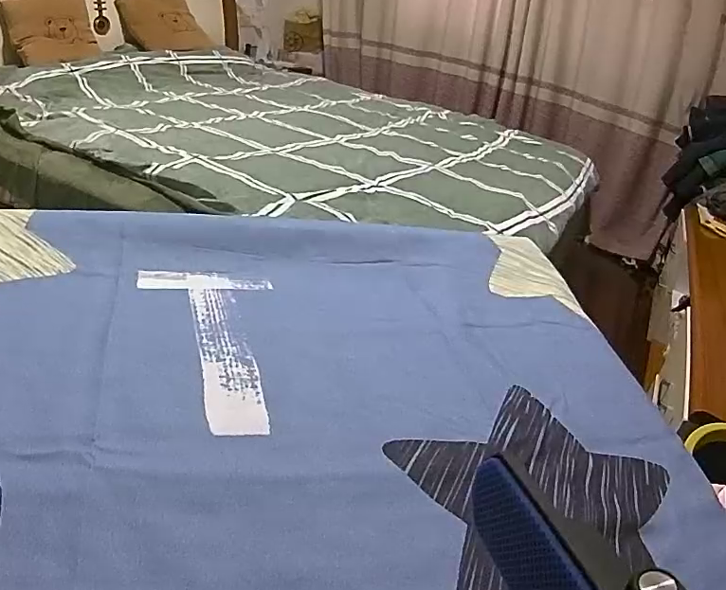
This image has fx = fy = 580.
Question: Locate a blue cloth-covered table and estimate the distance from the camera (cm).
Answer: (234,342), 44 cm

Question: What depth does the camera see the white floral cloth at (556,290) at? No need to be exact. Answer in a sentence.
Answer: I don't see the white floral cloth anywhere in the frame.

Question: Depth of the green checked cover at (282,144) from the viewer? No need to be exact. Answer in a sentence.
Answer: Along the camera's viewing axis, the green checked cover at (282,144) is 167 cm out.

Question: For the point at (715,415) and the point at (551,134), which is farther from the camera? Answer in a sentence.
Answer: Of the point at (715,415) and the point at (551,134), the camera is farther from the point at (551,134).

